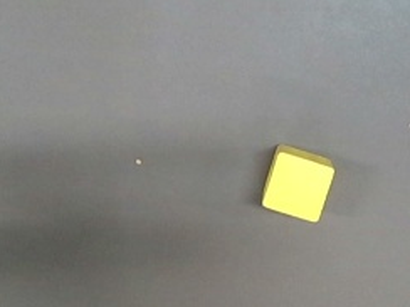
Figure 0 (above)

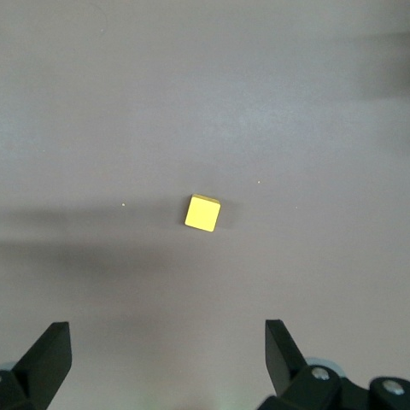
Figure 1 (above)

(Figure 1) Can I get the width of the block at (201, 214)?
5.3 centimetres

